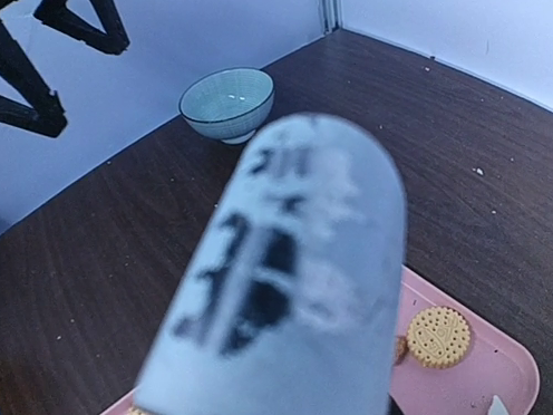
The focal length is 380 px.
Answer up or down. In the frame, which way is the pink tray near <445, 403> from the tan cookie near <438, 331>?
down
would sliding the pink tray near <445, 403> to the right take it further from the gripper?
yes
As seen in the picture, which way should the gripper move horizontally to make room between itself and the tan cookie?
left
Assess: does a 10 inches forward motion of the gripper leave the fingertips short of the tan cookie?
no
